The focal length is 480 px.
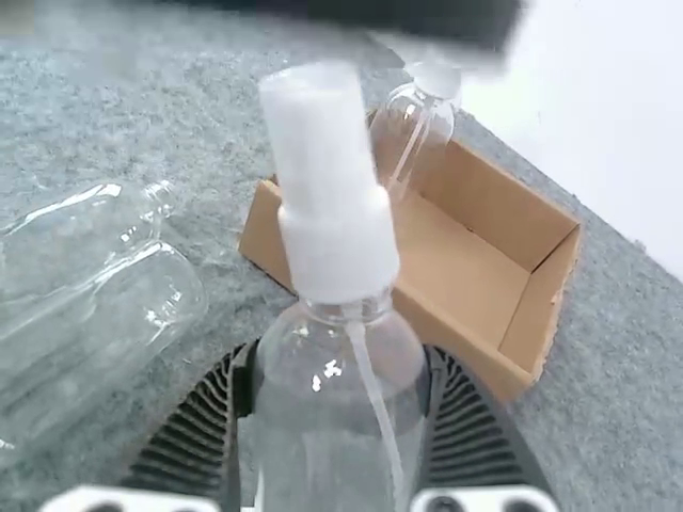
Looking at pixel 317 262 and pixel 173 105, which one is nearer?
pixel 317 262

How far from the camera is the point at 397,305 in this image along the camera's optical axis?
0.769 ft

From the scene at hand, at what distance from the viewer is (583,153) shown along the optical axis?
0.435 m

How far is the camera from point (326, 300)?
97 millimetres

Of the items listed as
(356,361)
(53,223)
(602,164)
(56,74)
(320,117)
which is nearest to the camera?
(320,117)

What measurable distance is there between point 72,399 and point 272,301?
0.102 m

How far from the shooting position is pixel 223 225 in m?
0.283

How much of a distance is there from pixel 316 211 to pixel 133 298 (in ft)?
0.585

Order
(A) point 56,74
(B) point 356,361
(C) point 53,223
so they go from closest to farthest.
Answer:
1. (B) point 356,361
2. (C) point 53,223
3. (A) point 56,74

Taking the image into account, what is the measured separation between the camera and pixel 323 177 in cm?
8.4

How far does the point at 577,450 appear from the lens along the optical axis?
10.75 inches

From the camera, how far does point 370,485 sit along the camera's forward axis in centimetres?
11.3

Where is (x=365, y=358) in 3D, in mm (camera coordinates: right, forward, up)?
(3, 105, -22)

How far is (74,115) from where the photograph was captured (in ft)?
0.969

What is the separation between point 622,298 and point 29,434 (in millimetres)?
392

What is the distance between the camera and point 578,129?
43.0cm

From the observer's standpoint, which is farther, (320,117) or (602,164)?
(602,164)

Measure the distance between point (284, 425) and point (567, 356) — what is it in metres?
0.260

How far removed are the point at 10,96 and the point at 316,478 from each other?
301mm

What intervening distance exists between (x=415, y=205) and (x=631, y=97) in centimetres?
20.5

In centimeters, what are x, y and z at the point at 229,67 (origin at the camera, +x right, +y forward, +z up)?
(-9.9, 39.1, 15.3)

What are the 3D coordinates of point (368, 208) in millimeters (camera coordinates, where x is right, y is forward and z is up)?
(3, 90, 9)

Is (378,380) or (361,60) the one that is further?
(361,60)
